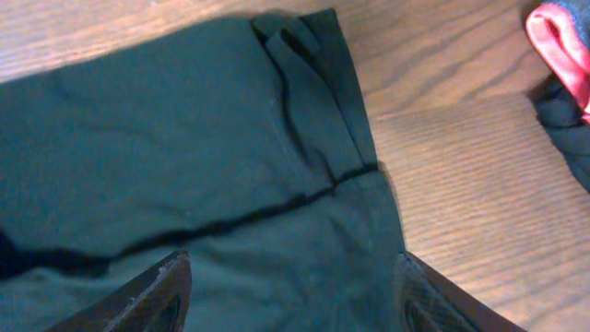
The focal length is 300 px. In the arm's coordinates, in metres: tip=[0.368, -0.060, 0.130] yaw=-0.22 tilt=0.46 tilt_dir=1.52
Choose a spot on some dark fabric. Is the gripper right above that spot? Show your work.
Dark fabric: pixel (558, 110)
Spot straight below the gripper: (307, 214)
Error right in the picture ≈ 0.169 m
Error up in the picture ≈ 0.075 m
Picture right, in the arm's axes = (cos(yaw), sin(yaw)) = (cos(-0.22), sin(-0.22)) = (0.976, -0.218)
Picture up, in the arm's axes = (-sin(yaw), cos(yaw)) = (0.218, 0.976)
Move = error right * picture right + error up * picture up = 0.169 * (0.976, -0.218) + 0.075 * (0.218, 0.976) = (0.181, 0.036) m
Goal = tip + move = (0.368, -0.060) + (0.181, 0.036) = (0.549, -0.024) m
Length of the move = sqrt(0.181^2 + 0.036^2) = 0.185 m
Lined up (within 0.02 m)? 0.185 >= 0.02, so no
